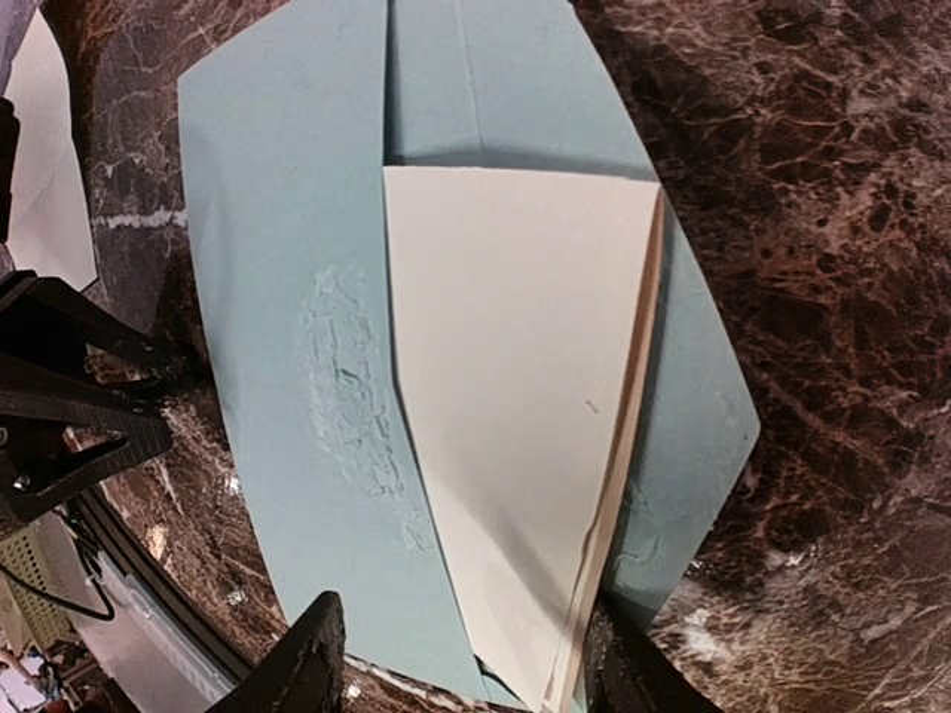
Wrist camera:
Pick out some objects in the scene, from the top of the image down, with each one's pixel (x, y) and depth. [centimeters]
light blue paper folder: [289, 128], 12.7 cm
white paper sheet: [522, 300], 10.2 cm

